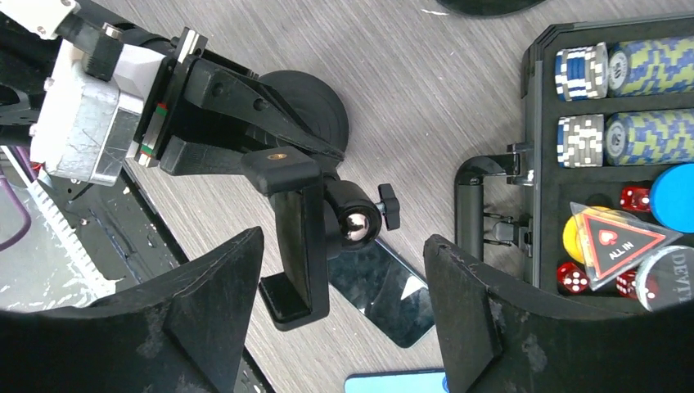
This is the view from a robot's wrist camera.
**Determine if the black phone near column 371, row 277 is positioned left of the end effector. (Y/N)**
N

**Depth to the black phone near column 371, row 277, please.**
36.4 centimetres

